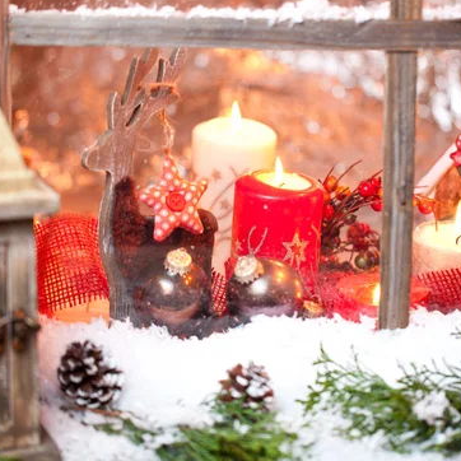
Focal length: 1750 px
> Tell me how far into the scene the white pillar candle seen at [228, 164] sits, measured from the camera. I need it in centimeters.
146 cm
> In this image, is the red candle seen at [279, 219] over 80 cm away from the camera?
Yes
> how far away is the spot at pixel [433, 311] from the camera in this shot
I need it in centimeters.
137 cm
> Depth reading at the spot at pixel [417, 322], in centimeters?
134 cm
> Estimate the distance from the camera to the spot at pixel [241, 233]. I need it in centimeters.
141 cm
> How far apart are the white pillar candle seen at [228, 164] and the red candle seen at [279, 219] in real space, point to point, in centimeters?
9 cm
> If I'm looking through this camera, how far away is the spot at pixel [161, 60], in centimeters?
136 cm
